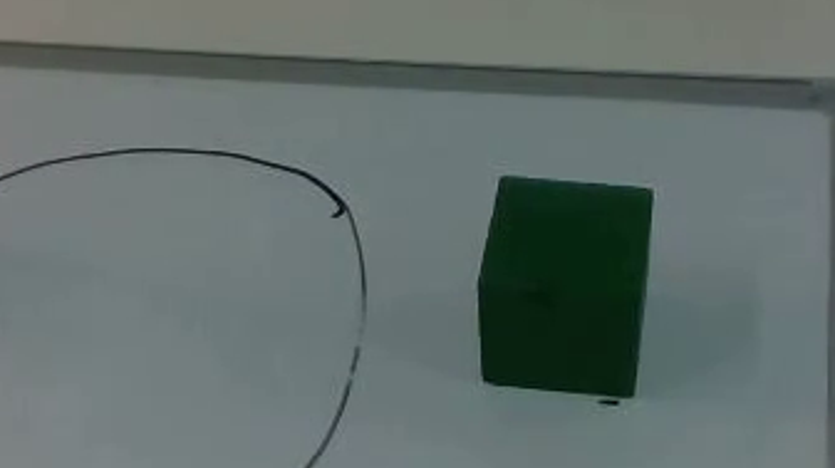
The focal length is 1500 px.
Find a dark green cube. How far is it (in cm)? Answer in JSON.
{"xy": [561, 288], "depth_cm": 45.1}
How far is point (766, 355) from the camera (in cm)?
49.4
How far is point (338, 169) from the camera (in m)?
0.572
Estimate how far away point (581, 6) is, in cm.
63.4
